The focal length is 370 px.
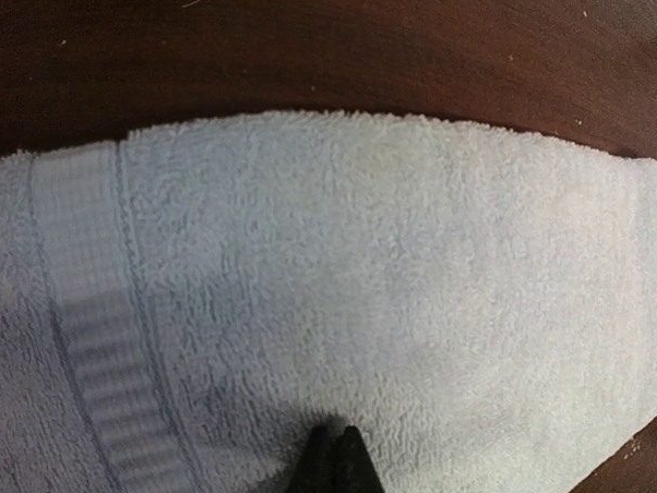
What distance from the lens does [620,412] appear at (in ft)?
0.475

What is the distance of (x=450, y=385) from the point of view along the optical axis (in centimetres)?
10.1

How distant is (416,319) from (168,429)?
0.072 m

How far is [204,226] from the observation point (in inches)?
3.21

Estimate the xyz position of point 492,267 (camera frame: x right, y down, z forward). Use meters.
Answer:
(0.054, 0.007, 0.113)

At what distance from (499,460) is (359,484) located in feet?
0.253

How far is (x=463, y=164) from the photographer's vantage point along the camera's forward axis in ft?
0.367

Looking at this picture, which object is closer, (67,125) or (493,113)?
(67,125)

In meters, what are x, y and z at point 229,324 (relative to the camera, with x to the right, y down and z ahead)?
(-0.023, 0.018, 0.082)

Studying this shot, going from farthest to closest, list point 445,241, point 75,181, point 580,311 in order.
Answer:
point 580,311, point 445,241, point 75,181

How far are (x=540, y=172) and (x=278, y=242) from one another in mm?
108

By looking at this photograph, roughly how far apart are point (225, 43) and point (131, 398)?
96 mm

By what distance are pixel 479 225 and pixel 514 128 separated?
0.046 meters

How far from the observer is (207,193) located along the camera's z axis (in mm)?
82

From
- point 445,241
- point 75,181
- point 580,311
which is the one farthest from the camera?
point 580,311

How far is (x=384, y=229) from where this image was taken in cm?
9.9

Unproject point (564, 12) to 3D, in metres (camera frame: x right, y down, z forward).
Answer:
(0.135, -0.135, 0.151)

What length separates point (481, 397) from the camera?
105mm

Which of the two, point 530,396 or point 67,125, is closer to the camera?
point 67,125

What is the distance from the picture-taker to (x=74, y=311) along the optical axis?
72mm

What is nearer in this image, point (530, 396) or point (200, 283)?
point (200, 283)

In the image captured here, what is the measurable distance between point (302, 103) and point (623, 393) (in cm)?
21.5

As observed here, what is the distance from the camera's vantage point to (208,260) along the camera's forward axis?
0.082m
